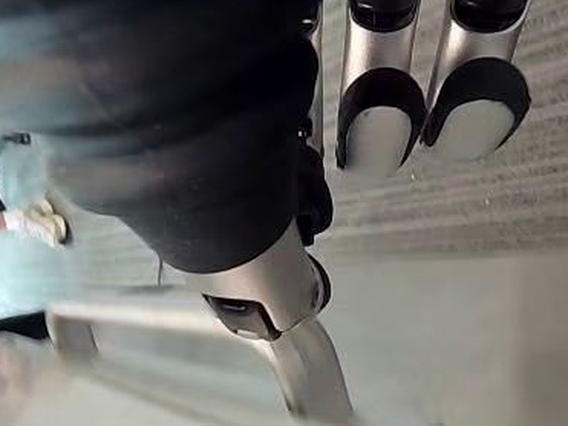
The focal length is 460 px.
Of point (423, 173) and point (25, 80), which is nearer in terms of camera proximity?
point (25, 80)

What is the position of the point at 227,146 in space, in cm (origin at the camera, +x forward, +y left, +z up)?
(6.5, 0.8, 0.9)

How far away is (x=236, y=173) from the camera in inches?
2.75

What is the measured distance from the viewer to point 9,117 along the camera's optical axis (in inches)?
2.41

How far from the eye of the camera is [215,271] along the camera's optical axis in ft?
0.302

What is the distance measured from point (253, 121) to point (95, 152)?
2.2 cm

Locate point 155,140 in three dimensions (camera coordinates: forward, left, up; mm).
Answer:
(60, 17, 10)

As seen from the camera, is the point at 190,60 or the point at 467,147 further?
the point at 467,147

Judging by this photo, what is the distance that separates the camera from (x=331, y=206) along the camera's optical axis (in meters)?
0.138

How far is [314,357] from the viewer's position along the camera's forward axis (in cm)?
13.3

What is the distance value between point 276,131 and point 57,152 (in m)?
0.032

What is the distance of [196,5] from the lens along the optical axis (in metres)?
0.052

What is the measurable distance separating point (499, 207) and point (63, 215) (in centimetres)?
151.3

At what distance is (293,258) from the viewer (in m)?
0.099

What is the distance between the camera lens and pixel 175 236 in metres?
0.081

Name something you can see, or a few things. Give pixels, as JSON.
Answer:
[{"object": "dishwasher door", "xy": [538, 339]}]

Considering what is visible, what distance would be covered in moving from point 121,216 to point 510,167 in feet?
2.007

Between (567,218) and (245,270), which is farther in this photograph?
(567,218)
